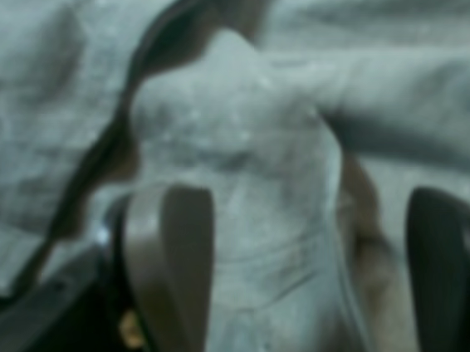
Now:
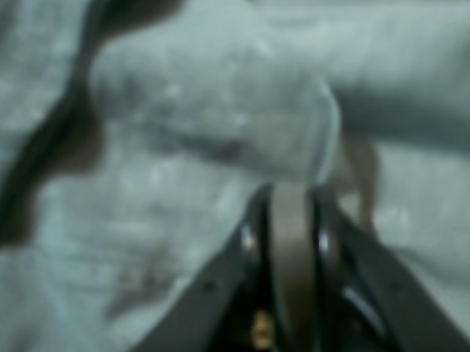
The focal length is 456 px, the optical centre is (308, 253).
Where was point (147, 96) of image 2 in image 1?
[174, 120]
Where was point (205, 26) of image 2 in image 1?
[222, 70]
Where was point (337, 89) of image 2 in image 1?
[323, 112]
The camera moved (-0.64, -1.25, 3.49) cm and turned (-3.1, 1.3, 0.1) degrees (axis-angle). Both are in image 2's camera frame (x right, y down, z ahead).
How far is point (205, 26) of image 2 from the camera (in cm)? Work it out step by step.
Match in image 1: (222, 70)
Lens distortion: small
With the camera's turn undone = (222, 70) rotated by (3.1, -1.3, -0.1) degrees = (209, 40)
Shift in y = 40 - 26 = 14 px
Pixels from centre = 40 - 253 = -213 px
Depth = (focal length · move down - pixels from centre · move ahead) / shift = (456 · (-1.25) - (-213) · 3.49) / 14 = (-570 - (-743.37)) / 14 = 173.37 / 14 = 12.4 cm
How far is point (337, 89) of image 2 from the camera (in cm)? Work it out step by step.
Match in image 1: (323, 112)
Lens distortion: small
With the camera's turn undone = (323, 112) rotated by (3.1, -1.3, -0.1) degrees = (313, 85)
Shift in x = 313 - 337 = -24 px
Pixels from centre = 313 - 308 = 5 px
Depth = (focal length · move right - pixels from centre · move ahead) / shift = (456 · (-0.64) - 5 · 3.49) / (-24) = (-291.84 - 17.45) / (-24) = -309.29 / (-24) = 12.9 cm
